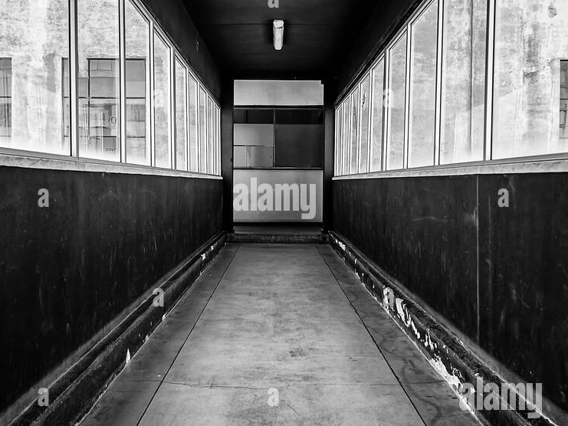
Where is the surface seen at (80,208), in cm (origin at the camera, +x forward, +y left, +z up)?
(306, 108, 2)

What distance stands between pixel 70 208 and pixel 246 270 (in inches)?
203

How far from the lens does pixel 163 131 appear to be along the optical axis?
5.61 meters

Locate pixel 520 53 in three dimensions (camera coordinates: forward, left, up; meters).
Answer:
(3.13, -1.25, 0.84)

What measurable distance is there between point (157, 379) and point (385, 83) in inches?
179

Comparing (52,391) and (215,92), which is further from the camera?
(215,92)

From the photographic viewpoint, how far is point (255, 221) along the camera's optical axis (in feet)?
48.1

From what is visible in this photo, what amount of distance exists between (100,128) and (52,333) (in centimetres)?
151

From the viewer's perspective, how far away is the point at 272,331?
451 cm

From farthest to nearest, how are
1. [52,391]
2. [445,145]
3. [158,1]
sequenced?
[158,1]
[445,145]
[52,391]

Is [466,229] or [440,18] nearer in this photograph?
[466,229]

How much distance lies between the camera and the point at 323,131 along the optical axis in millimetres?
12803

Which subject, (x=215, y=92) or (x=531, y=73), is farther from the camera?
(x=215, y=92)

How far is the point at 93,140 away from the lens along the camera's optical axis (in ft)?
11.5

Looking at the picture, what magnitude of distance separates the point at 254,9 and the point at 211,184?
10.7 feet

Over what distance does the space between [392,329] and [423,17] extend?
103 inches

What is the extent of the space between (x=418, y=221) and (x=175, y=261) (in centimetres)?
280

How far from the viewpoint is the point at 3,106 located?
2290 mm

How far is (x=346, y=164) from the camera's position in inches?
400

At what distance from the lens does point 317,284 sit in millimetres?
6762

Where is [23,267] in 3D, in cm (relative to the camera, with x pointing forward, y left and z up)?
(230, 104, -22)

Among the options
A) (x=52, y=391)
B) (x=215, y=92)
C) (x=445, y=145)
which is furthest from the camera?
(x=215, y=92)

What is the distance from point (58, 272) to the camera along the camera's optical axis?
2.69 m
